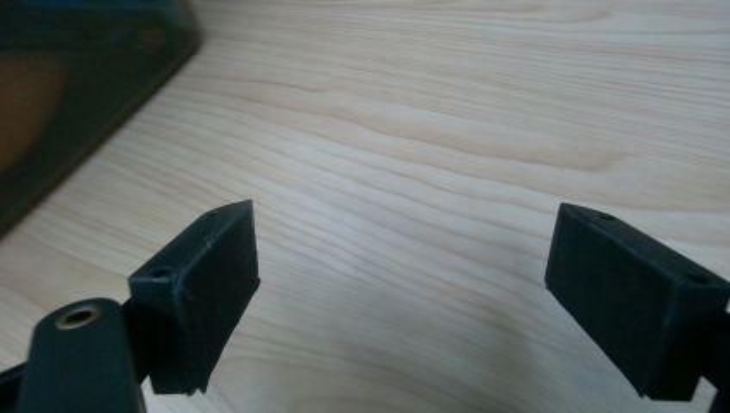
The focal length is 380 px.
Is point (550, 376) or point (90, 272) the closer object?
point (550, 376)

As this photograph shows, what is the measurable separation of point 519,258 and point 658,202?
0.06m

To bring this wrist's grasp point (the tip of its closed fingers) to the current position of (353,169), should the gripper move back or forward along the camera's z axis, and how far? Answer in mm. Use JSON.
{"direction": "forward", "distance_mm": 44}

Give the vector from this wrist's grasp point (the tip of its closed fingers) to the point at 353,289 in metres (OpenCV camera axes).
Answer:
(-0.012, 0.022, 0.015)

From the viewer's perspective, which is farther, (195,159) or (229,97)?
(229,97)

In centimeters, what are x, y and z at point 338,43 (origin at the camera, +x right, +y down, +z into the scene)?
(-1.5, -9.1, 20.9)

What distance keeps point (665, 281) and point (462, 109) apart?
0.12 metres

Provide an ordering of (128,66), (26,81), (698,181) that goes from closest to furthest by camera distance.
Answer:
(698,181) → (26,81) → (128,66)

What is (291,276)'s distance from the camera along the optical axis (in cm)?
13.4

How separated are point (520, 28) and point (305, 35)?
11.9cm

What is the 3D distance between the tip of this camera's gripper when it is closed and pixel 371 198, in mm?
37

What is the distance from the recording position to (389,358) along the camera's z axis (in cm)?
11.4

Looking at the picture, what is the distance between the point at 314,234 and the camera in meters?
0.14

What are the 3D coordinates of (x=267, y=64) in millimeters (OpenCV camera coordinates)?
(-53, -78, 207)

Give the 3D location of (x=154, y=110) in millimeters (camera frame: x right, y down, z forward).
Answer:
(-111, -50, 197)

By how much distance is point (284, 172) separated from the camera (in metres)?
0.16

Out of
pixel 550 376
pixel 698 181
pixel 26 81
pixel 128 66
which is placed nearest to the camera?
pixel 550 376

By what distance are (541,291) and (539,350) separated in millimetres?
18

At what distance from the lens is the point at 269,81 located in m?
0.20

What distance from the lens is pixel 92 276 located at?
145 millimetres

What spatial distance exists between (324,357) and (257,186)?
77 millimetres

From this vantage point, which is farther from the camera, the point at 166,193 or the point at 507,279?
the point at 166,193

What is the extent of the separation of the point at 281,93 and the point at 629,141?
157mm

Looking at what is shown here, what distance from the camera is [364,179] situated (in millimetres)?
153

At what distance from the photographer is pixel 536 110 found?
16.2 centimetres

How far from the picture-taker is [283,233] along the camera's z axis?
0.14 metres

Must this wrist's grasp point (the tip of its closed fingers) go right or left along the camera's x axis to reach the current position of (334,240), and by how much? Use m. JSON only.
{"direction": "left", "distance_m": 0.020}
